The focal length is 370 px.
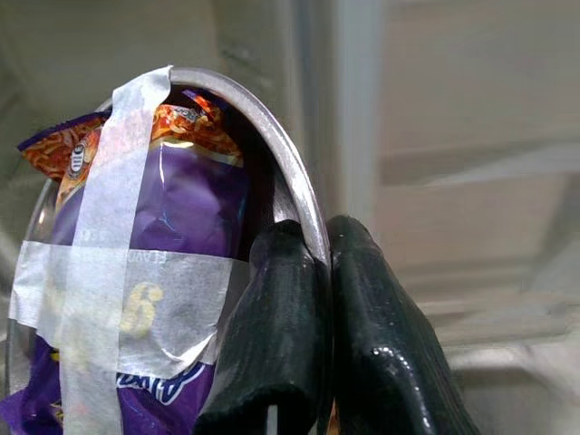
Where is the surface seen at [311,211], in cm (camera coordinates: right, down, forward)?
(0.5, -0.1, 8.6)

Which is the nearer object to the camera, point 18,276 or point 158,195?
point 158,195

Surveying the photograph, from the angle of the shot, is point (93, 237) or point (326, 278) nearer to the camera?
point (326, 278)

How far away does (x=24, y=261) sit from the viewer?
6.02 inches

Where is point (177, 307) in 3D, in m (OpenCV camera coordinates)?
(-0.033, 0.028, 0.108)

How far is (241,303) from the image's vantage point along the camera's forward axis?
0.07 meters

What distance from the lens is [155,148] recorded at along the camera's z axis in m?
0.11

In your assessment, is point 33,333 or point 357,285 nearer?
point 357,285

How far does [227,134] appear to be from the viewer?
0.12 m

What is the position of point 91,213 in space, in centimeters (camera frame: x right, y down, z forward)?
(-6.4, 0.0, 11.7)

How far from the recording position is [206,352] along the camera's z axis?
0.360ft

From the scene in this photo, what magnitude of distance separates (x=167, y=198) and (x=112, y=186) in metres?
0.02

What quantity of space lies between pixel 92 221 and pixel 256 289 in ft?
0.24

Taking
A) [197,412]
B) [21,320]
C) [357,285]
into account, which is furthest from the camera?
[21,320]

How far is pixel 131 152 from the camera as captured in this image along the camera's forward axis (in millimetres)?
116

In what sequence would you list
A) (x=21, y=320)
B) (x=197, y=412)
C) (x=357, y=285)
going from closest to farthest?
(x=357, y=285) → (x=197, y=412) → (x=21, y=320)

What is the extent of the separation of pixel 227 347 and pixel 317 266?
2.6cm

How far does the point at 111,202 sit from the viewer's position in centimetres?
11.4

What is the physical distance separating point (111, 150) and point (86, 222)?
0.02 meters

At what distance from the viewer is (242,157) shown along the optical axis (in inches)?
4.93

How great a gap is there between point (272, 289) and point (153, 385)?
65 mm

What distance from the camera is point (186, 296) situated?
109 millimetres
